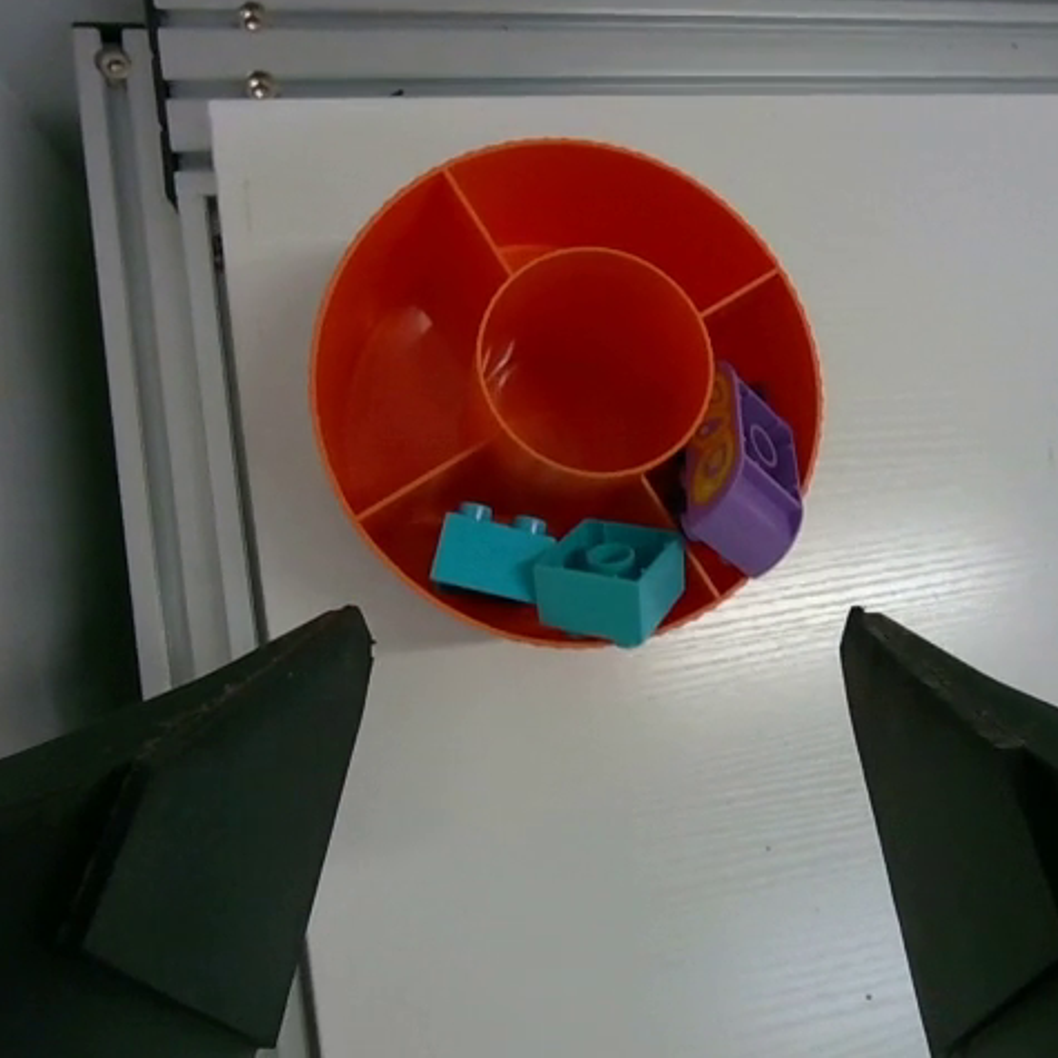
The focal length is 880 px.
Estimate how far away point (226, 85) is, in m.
0.346
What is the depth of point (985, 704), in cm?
9.8
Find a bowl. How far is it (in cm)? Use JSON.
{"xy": [399, 212], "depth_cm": 24.7}
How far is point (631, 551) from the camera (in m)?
0.242
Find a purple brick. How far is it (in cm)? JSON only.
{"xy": [749, 497], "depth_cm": 23.1}
